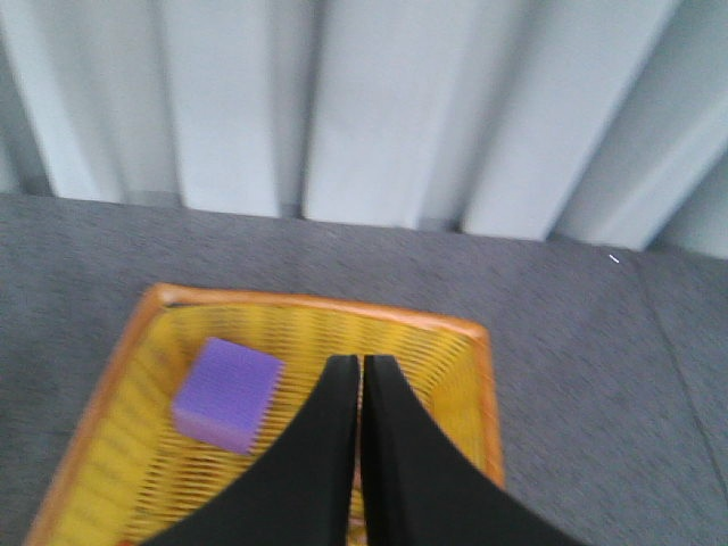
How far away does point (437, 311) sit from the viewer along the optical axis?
0.562m

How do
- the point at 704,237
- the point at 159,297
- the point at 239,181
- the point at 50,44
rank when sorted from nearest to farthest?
the point at 159,297 → the point at 50,44 → the point at 239,181 → the point at 704,237

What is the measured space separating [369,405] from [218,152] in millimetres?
494

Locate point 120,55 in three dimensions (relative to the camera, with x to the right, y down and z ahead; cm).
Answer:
(-20.9, -17.8, 49.1)

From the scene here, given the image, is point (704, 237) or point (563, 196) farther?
point (704, 237)

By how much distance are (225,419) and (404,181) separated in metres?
0.300

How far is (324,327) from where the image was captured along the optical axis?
1.554 feet

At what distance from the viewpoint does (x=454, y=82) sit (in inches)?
19.24

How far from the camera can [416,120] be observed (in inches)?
20.22

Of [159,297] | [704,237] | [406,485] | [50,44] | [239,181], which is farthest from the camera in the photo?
[704,237]

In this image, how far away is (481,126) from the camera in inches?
21.61

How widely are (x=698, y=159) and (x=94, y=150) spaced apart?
23.34 inches

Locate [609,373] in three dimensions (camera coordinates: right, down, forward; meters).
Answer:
(0.241, 0.110, 0.546)

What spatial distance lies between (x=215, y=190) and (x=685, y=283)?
53.0 cm

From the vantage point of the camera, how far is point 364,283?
1.871 ft

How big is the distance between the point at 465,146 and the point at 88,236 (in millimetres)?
394

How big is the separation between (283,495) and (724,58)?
1.752 ft

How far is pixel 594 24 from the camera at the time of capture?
43.8 cm

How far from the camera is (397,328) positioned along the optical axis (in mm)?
476

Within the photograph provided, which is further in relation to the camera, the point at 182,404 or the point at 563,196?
the point at 563,196

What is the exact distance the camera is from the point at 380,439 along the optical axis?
0.081m

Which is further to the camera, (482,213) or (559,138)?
(482,213)

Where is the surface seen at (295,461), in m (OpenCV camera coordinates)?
(-0.008, 0.026, 0.073)
